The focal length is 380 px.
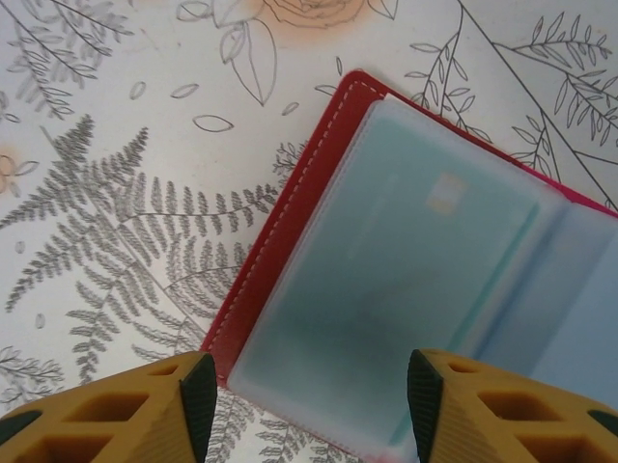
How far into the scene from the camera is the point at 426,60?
0.372 ft

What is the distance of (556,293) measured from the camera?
11.0 cm

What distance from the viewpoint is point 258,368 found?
0.12 m

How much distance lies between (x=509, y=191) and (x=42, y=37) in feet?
0.50

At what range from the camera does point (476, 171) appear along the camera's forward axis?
11.0 centimetres

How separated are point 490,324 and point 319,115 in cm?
8.1

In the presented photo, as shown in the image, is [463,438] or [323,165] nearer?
[463,438]

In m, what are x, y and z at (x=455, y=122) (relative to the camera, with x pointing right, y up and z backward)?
(0.044, 0.032, -0.114)

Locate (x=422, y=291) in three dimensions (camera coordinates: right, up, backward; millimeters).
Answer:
(33, -18, -111)

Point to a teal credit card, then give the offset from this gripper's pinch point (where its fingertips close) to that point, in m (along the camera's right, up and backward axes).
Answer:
[406,261], offset (0.027, 0.025, -0.017)

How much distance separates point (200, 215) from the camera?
12.2 centimetres

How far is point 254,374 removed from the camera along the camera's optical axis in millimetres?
118

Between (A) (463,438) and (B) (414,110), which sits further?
(B) (414,110)

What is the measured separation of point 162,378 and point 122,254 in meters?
0.06

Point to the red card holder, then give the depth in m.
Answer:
(291,217), 0.119 m

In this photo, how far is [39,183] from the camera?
0.409 ft

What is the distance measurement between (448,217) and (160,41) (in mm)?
103

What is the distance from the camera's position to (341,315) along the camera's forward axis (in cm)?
11.4
